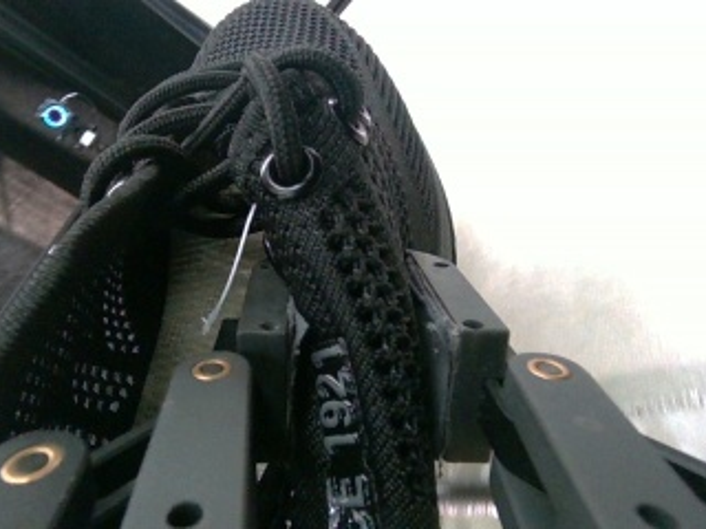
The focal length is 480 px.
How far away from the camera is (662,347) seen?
318 mm

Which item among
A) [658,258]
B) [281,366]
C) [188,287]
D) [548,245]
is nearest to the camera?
[281,366]

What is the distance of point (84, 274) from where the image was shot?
3.15 inches

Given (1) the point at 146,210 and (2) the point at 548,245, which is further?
(2) the point at 548,245

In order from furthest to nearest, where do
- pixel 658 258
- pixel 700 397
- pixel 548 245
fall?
1. pixel 548 245
2. pixel 658 258
3. pixel 700 397

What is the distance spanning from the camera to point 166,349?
10.3cm

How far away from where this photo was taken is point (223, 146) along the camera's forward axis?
0.302ft

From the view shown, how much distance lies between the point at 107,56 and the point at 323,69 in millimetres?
1604

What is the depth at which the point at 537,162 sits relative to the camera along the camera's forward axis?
0.495m

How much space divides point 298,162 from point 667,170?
0.390m

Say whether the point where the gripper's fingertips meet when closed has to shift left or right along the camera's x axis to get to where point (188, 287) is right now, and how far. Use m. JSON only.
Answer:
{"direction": "left", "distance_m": 0.034}

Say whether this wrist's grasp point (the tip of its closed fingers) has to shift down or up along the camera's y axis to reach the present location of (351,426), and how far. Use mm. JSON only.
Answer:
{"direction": "down", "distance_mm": 20}

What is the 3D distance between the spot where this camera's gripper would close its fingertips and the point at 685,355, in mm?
283

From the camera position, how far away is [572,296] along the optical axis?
38.8cm

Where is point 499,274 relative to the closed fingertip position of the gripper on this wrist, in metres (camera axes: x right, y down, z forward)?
(0.136, 0.003, 0.346)

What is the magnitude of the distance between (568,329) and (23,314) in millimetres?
373

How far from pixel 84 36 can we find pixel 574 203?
1.456m

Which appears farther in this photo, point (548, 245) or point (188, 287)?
point (548, 245)

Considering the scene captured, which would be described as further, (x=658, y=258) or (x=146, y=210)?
(x=658, y=258)

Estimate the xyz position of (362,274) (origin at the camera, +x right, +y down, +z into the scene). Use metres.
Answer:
(0.001, 0.002, 0.081)

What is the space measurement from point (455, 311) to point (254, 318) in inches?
1.28

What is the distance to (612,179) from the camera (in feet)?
1.359

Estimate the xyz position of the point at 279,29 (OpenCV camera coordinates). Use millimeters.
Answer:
(-18, -58, 117)

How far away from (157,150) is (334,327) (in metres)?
0.048

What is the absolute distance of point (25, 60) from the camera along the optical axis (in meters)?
1.293

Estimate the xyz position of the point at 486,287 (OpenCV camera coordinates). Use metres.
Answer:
(0.123, 0.022, 0.462)

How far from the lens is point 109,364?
0.089 metres
